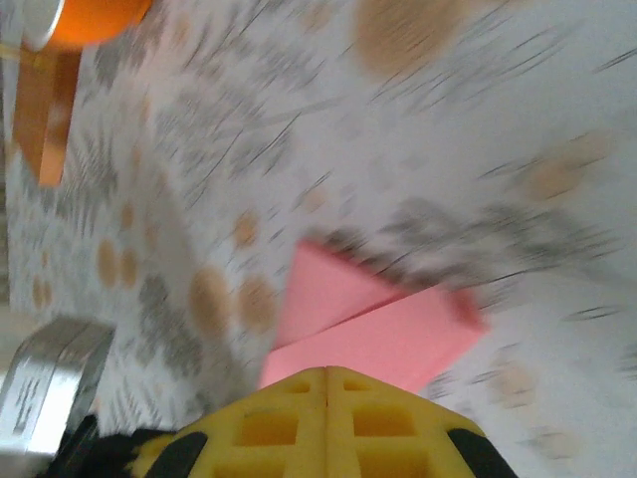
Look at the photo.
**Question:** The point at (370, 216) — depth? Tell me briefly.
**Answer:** 14.9 cm or so.

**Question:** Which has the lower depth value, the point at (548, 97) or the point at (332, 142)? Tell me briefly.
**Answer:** The point at (548, 97), I think.

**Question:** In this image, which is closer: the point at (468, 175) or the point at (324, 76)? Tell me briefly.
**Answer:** The point at (468, 175), by the look of it.

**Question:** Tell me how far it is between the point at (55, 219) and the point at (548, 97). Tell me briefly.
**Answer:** Close to 45.3 cm.

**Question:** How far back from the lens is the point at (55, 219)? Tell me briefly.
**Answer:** 40.3 cm.

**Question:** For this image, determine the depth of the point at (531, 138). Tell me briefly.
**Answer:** The camera is 11.2 cm from the point at (531, 138).

